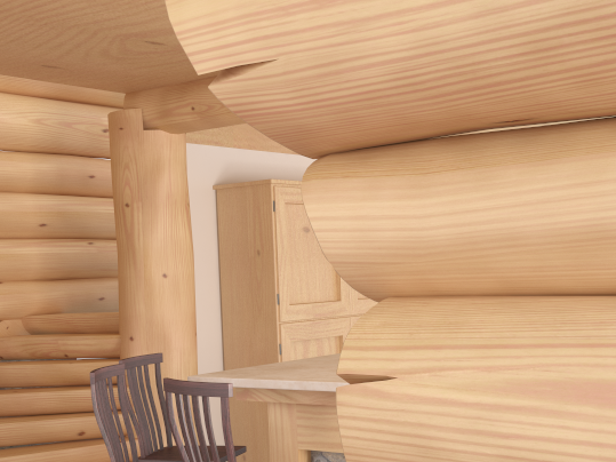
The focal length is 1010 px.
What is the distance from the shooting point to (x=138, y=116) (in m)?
7.30

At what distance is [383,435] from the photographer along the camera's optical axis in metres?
1.91

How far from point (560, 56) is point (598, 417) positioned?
615 millimetres

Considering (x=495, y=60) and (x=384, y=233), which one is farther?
(x=384, y=233)

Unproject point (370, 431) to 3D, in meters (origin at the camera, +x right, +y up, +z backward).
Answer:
(0.12, -0.39, -1.93)

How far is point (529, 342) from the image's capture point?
69.4 inches

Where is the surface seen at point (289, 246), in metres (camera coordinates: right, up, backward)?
(-0.14, -0.12, -7.82)

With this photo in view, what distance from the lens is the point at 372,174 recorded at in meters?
2.11

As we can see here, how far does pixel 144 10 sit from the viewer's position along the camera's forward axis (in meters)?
5.20

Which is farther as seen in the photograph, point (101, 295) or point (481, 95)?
point (101, 295)

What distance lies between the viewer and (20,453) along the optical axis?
22.4 feet

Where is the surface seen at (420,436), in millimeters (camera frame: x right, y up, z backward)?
(208, -380, -1854)

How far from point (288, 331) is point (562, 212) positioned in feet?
19.6

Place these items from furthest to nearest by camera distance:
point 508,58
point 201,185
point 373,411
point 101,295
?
point 101,295 > point 201,185 > point 373,411 > point 508,58

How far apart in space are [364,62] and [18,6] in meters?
3.53

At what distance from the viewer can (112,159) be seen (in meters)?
7.45

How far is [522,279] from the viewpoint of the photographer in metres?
1.91

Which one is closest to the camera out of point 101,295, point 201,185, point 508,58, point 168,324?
point 508,58

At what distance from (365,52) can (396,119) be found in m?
0.15

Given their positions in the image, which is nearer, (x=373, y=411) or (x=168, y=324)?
(x=373, y=411)

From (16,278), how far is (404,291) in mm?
6425

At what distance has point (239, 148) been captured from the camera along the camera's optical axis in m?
8.28

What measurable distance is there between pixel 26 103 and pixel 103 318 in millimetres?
1844
